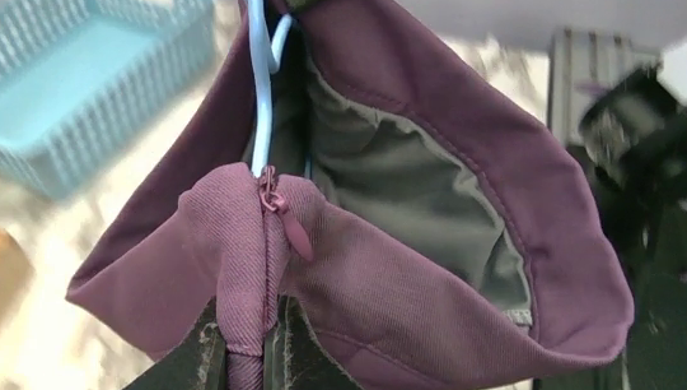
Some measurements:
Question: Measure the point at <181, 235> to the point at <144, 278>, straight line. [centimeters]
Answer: 3.7

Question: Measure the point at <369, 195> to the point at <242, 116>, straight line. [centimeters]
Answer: 6.9

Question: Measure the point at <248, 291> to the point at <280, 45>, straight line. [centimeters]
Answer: 10.2

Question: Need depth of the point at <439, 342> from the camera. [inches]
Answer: 6.8

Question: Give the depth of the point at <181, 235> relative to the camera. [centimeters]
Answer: 13.9

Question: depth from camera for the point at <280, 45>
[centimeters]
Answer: 18.4

